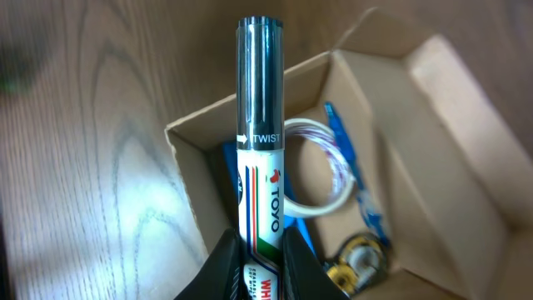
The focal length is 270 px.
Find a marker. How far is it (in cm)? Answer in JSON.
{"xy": [260, 30], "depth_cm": 7.6}
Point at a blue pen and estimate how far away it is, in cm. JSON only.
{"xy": [371, 216], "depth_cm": 24.8}
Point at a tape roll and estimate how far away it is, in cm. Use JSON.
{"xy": [304, 127], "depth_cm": 26.2}
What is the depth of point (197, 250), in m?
0.273
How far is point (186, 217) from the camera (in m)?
0.281
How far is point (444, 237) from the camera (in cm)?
16.8
